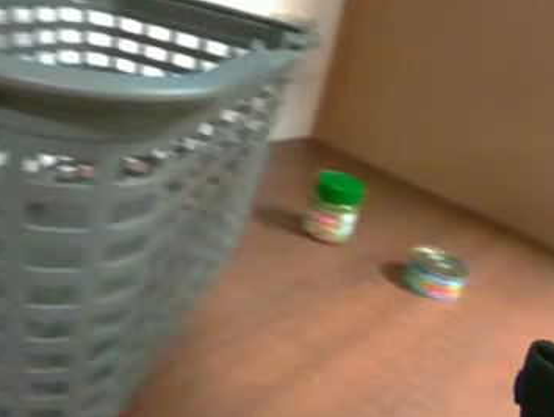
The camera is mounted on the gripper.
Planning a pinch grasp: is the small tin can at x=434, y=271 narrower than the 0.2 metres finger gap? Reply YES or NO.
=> YES.
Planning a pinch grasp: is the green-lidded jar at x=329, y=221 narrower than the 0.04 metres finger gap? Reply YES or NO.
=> NO.
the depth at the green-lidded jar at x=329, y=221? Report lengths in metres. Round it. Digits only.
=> 0.70
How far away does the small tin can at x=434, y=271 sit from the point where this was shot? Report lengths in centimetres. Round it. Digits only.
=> 64
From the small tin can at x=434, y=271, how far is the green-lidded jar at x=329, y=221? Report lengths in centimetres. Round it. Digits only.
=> 15
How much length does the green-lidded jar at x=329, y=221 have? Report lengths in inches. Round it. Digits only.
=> 4
